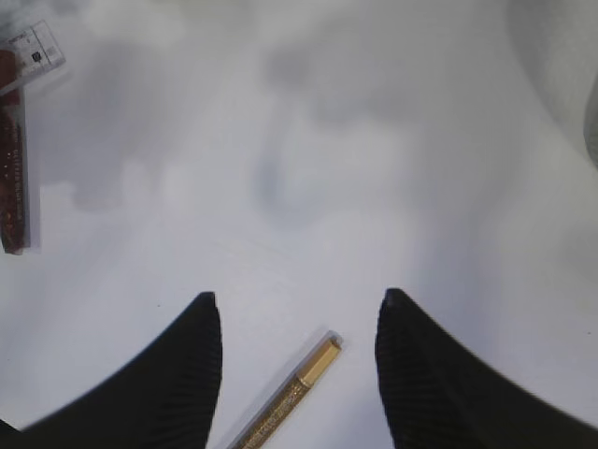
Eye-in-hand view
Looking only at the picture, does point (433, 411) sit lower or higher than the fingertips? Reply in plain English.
Point (433, 411) is lower in the picture.
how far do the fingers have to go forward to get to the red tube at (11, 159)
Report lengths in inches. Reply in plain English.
In the pointing direction, the distance still to close between the jaws and the red tube at (11, 159) is 7.5 inches.
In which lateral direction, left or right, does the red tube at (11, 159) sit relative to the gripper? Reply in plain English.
With the gripper as reference, the red tube at (11, 159) sits to the left.
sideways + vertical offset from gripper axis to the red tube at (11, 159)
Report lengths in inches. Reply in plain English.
The alignment correction needed for the red tube at (11, 159) in the gripper's own frame is 7.1 inches to the left and 0.9 inches down.
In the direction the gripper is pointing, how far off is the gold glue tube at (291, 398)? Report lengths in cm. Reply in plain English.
The remaining forward travel before the fingers are even with the gold glue tube at (291, 398) is 12.4 centimeters.
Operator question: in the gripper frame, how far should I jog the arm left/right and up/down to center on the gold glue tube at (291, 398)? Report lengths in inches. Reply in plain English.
To line the gripper up with the gold glue tube at (291, 398) in its own frame, it should move 0.1 inches to the left and 6.6 inches down.
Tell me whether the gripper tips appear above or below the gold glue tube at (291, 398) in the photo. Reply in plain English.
In the photo, the gripper tips are above the gold glue tube at (291, 398).
